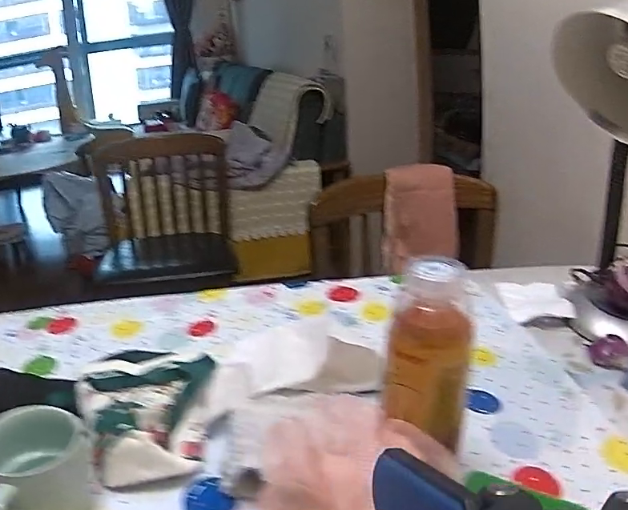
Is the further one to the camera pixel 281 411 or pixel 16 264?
pixel 16 264

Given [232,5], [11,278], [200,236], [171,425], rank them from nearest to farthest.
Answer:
[171,425] → [200,236] → [11,278] → [232,5]

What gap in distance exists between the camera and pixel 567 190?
1042 mm

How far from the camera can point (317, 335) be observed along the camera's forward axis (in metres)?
0.58

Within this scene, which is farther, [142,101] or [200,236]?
[142,101]

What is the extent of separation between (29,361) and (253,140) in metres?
1.64

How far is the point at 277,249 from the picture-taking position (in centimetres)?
216.4

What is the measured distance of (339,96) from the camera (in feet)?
7.36

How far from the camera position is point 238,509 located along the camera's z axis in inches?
16.85

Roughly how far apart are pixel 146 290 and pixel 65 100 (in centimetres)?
344.7

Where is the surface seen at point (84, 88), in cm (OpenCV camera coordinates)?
(-188.3, -145.8, 469.1)

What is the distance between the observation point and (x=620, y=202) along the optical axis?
0.69 m

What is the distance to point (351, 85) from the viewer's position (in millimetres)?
2200

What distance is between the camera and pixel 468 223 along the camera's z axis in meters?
1.33

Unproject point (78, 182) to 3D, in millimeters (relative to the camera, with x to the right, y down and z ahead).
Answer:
(-1059, -349, 2576)

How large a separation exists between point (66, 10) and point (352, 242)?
14.029 ft

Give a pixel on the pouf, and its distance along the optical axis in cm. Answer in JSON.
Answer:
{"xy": [324, 473], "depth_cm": 35.3}

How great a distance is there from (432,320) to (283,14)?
2848 mm
